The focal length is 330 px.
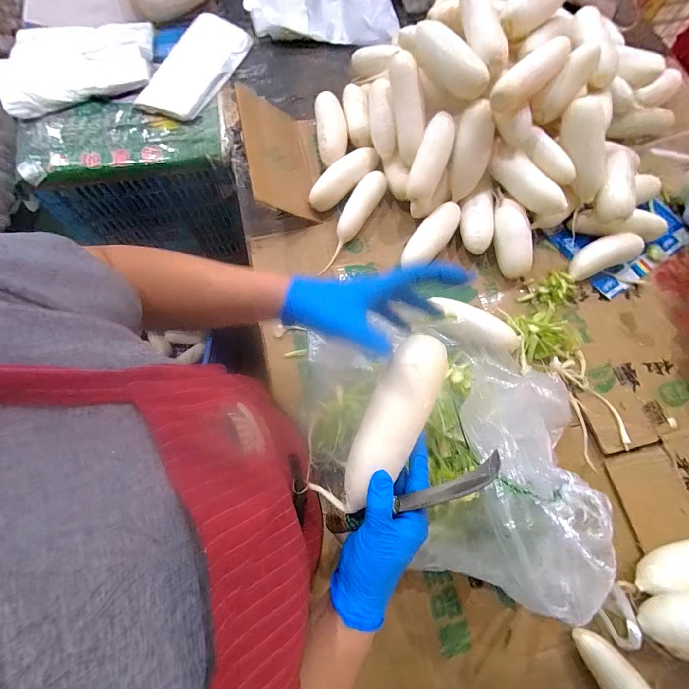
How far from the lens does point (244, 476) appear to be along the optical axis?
0.808 feet

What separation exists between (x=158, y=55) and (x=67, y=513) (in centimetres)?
105.2

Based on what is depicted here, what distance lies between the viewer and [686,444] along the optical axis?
0.55m

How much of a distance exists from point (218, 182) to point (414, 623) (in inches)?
36.22

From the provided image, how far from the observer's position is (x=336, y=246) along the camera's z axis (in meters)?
0.63

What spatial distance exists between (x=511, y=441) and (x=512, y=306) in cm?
33.0

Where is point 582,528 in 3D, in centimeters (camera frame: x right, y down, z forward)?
(24.9, 19.3, 34.2)

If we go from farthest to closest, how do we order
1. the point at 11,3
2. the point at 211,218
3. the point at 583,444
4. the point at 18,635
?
1. the point at 11,3
2. the point at 211,218
3. the point at 583,444
4. the point at 18,635

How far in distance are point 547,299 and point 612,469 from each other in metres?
0.30

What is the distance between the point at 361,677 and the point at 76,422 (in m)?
0.52

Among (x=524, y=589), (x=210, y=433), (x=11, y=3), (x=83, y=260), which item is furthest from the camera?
(x=11, y=3)

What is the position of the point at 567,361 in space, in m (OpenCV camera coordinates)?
(0.389, 0.029, 0.572)

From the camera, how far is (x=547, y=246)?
2.150 feet

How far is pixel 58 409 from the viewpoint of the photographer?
7.10 inches

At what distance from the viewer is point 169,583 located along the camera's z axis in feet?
0.64

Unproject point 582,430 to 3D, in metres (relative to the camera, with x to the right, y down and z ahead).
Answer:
(0.405, 0.146, 0.558)

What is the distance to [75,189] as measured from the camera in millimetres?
734

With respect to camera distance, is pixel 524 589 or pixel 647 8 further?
pixel 647 8

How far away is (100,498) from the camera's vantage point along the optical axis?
6.94 inches

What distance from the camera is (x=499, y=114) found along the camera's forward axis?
556 mm

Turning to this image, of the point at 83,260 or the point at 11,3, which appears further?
the point at 11,3

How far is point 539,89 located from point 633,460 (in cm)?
64.5

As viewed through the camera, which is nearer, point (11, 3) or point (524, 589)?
point (524, 589)
